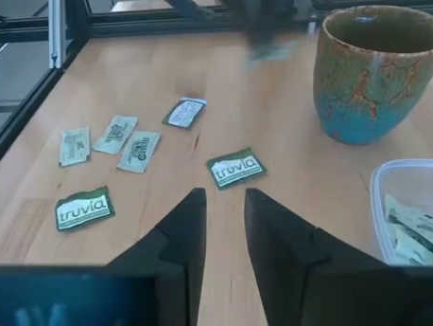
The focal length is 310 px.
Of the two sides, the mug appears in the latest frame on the right.
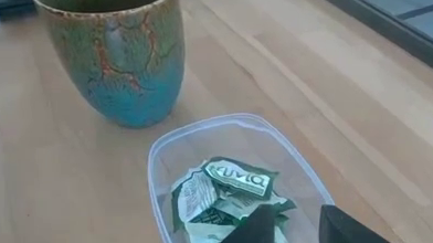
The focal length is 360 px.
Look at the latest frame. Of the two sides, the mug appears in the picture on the left.
